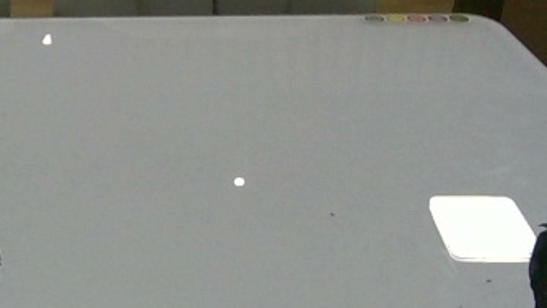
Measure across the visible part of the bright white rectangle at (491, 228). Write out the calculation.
True size ≈ 7.3 cm
Opposite edges: (438, 228), (531, 228)
Size in the image = 531 - 438 = 93 px
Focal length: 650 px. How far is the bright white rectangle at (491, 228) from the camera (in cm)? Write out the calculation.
Depth = focal length · true size / size in the image = 650 · 7.3 / 93 = 51.0 cm
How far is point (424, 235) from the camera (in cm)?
50.0
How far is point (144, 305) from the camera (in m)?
0.439
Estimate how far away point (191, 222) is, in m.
0.516
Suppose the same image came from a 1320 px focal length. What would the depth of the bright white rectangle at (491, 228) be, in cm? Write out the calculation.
Depth = focal length · true size / size in the image = 1320 · 7.3 / 93 = 103.6 cm
